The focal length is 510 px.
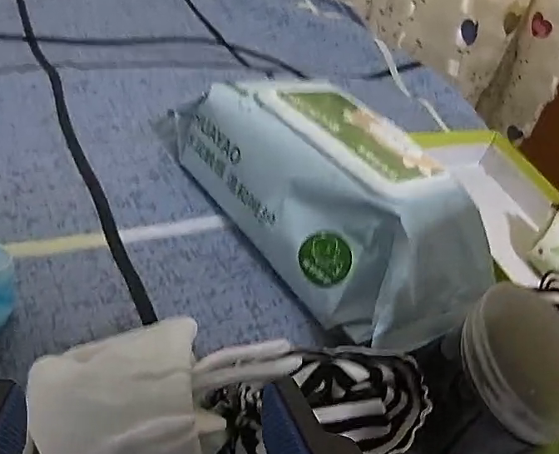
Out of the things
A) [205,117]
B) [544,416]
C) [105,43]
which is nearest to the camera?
[544,416]

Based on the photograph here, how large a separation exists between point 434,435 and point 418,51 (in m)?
0.780

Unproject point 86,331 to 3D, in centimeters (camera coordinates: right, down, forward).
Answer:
(-7.3, 4.0, 18.3)

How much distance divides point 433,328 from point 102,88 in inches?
9.38

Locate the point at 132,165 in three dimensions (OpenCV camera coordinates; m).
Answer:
(-0.076, -0.033, 0.261)

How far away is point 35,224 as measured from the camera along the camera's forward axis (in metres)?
0.210

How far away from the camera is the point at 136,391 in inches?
4.99

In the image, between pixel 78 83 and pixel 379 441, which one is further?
pixel 78 83

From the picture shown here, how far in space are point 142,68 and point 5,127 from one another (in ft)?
0.384

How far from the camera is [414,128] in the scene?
0.421 m

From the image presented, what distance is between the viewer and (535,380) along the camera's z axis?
17.2cm

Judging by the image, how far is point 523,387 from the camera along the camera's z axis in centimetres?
16.7

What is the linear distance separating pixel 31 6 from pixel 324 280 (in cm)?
34.5

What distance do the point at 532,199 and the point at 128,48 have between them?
0.337 m

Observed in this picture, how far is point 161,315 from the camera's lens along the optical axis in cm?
20.2

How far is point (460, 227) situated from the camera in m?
0.228

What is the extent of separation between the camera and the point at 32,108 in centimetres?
26.9

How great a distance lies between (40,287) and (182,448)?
105 millimetres

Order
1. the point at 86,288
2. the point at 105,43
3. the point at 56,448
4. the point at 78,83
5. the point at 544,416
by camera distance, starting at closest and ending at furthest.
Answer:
the point at 56,448
the point at 544,416
the point at 86,288
the point at 78,83
the point at 105,43

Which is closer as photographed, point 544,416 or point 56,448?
point 56,448

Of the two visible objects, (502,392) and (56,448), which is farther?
(502,392)

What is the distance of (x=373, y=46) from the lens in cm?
48.0

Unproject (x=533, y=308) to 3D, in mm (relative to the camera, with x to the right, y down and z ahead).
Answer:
(112, 32, 200)
